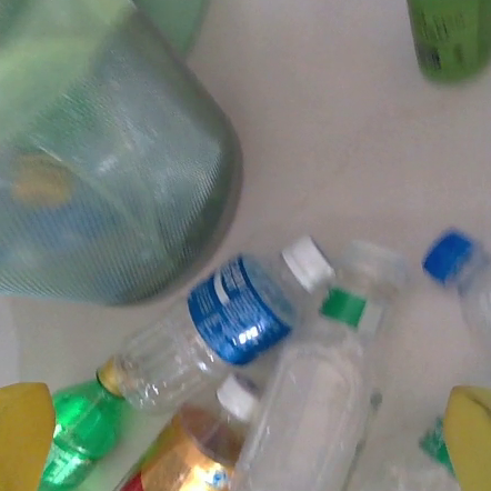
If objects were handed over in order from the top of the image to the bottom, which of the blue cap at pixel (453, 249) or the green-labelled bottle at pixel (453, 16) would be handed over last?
the blue cap
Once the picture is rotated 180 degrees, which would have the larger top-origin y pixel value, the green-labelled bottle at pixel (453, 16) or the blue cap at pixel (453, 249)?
the green-labelled bottle
